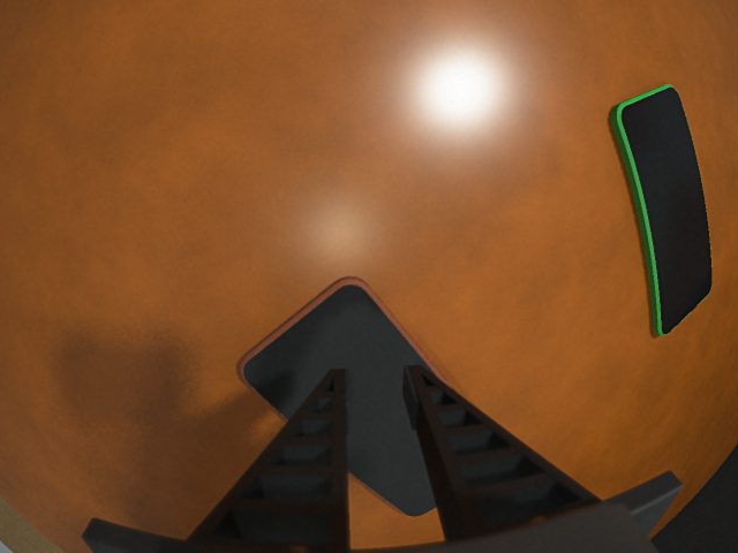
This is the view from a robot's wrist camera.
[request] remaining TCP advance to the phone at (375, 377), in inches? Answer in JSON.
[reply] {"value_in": 1.6}
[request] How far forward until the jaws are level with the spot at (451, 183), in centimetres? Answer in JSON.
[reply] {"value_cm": 5.2}
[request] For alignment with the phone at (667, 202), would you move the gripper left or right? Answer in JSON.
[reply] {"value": "right"}
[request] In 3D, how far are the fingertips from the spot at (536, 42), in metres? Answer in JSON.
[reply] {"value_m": 0.173}
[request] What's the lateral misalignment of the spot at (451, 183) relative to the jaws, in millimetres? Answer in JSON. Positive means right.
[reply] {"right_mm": 37}
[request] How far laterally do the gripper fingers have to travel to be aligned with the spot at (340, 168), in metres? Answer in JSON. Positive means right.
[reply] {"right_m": -0.011}
